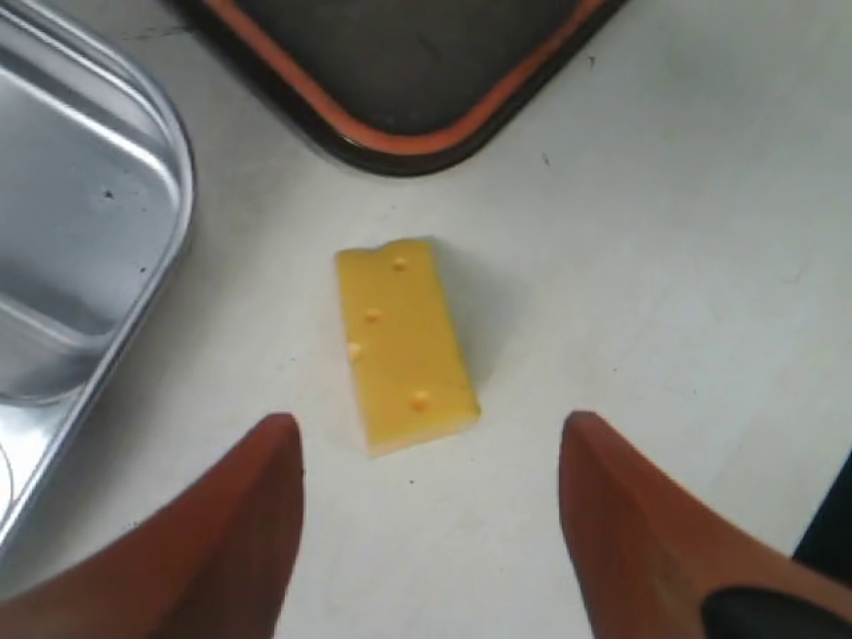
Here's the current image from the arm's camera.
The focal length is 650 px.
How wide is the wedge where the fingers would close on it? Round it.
3 centimeters
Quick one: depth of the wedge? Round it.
19 centimeters
